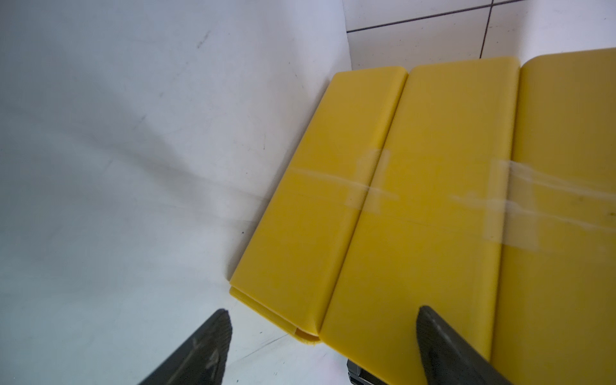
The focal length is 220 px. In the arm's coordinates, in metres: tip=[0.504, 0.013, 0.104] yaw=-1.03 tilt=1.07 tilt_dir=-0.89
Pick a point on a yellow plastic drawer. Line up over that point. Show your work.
Yellow plastic drawer: at (285, 276)
Where the gripper would land: (198, 256)
Gap right in the image ≈ 0.025 m
Gap up in the image ≈ -0.013 m
Image right, in the arm's axes = (cos(yaw), sin(yaw)) = (cos(-1.03), sin(-1.03)) = (0.515, -0.857)
Image up, in the arm's axes = (-sin(yaw), cos(yaw)) = (0.857, 0.515)
Move = gap right × image right + gap up × image up = 0.025 × (0.515, -0.857) + (-0.013) × (0.857, 0.515) = (0.002, -0.028) m
Goal = tip + move = (0.504, 0.013) + (0.002, -0.028) = (0.506, -0.015) m
Distance to move = √(0.002² + (-0.028)²) = 0.028 m
Lined up already (within 0.02 m)? 0.028 ≥ 0.02, so no
